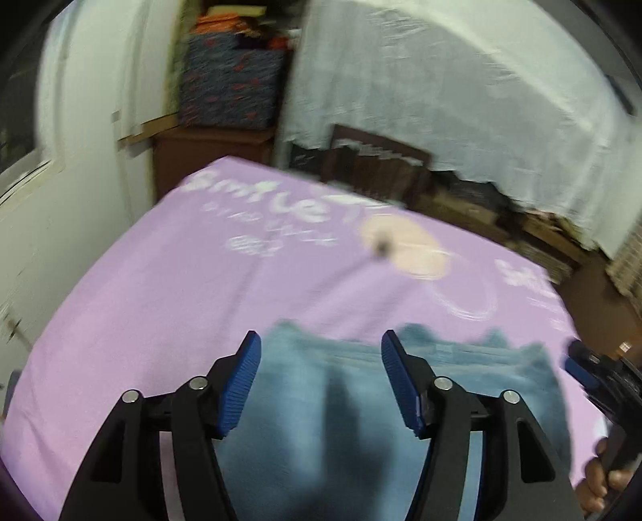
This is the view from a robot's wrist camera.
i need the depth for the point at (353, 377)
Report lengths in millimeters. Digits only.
169

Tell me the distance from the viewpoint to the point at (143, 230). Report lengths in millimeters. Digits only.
258

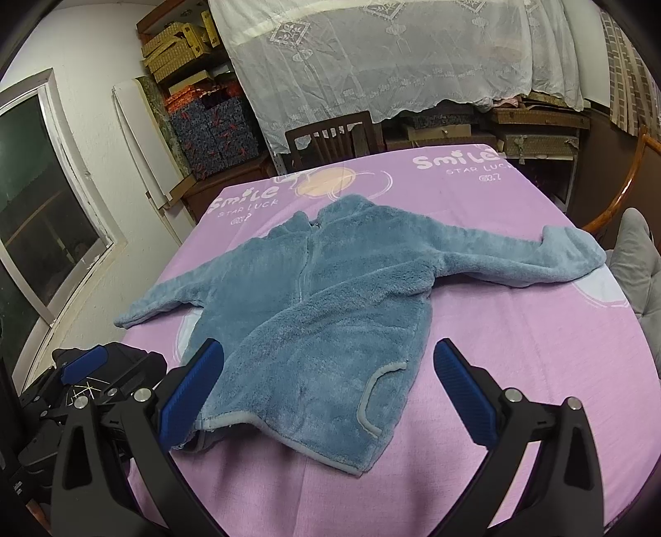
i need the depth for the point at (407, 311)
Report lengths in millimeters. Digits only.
265

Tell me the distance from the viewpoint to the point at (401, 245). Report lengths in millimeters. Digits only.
346

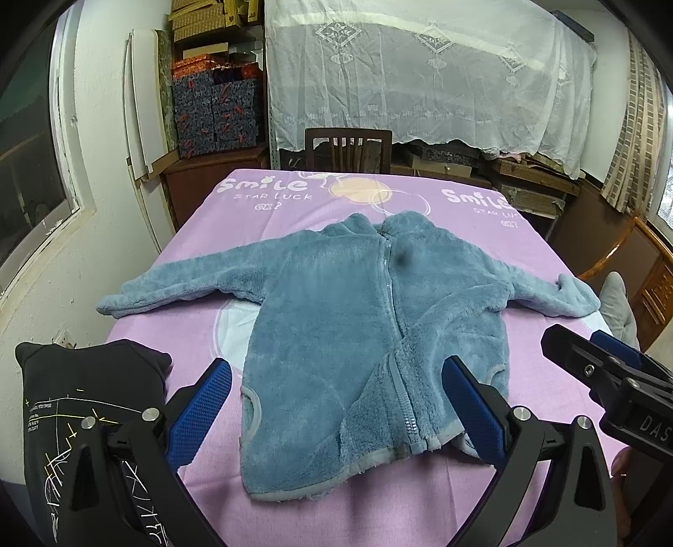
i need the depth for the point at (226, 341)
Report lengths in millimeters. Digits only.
286

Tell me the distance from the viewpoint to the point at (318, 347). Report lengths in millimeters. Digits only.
272

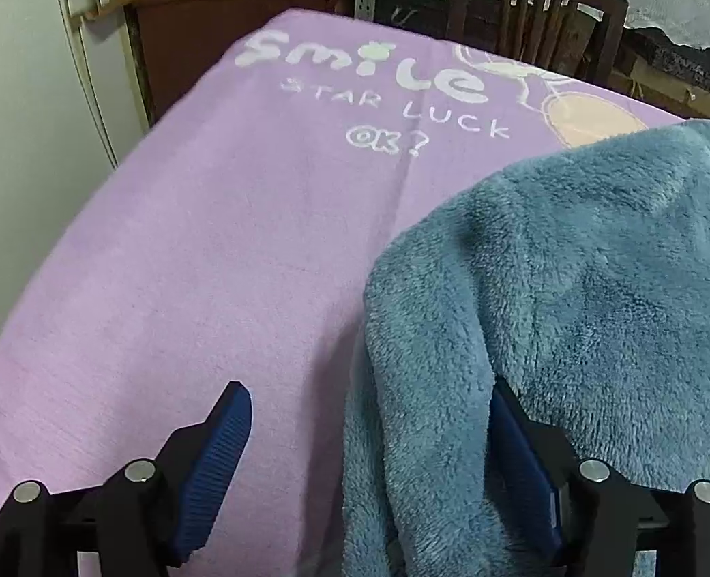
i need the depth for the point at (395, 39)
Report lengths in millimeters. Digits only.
386

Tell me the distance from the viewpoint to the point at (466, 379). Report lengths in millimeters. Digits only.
103

